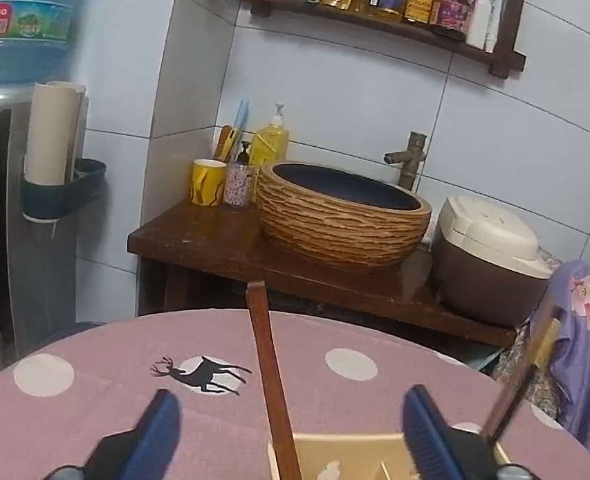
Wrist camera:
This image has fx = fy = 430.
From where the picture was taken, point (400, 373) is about twenty-one inches away.
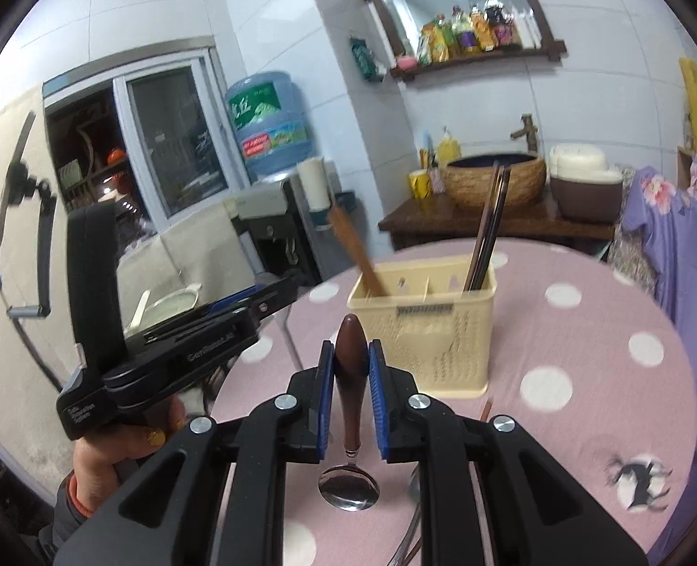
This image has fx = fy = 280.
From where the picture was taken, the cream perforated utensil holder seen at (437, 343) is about ten inches away.
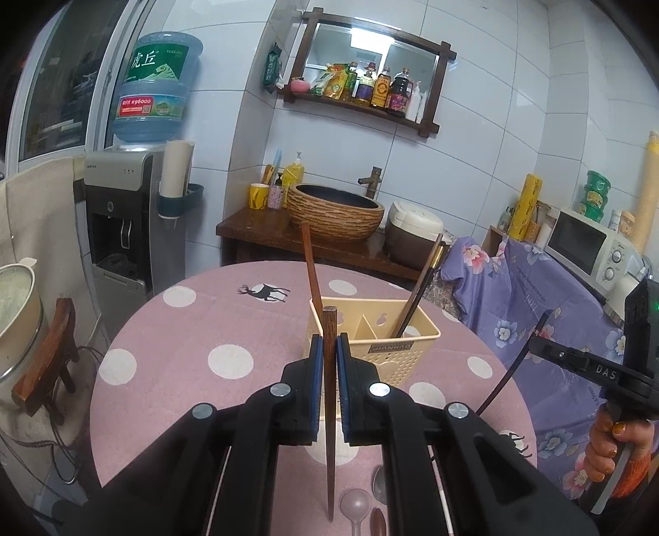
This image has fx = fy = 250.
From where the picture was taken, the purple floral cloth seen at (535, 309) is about thirty inches away.
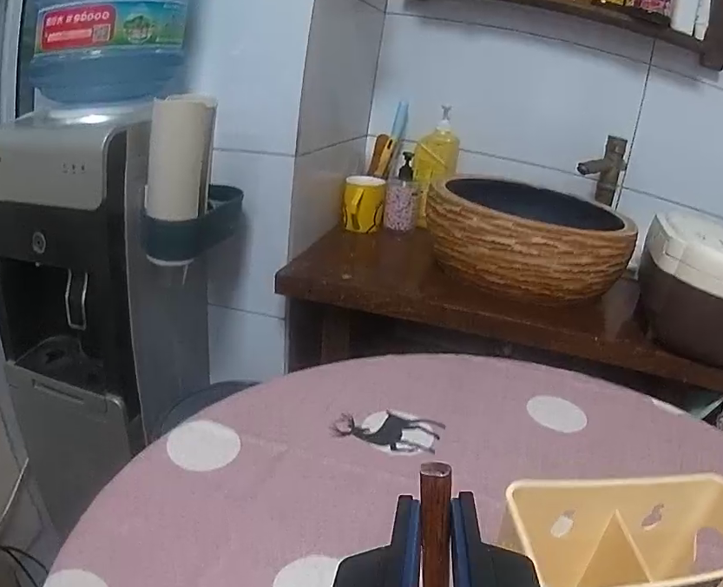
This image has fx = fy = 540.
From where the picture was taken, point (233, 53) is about thirty-two inches away.
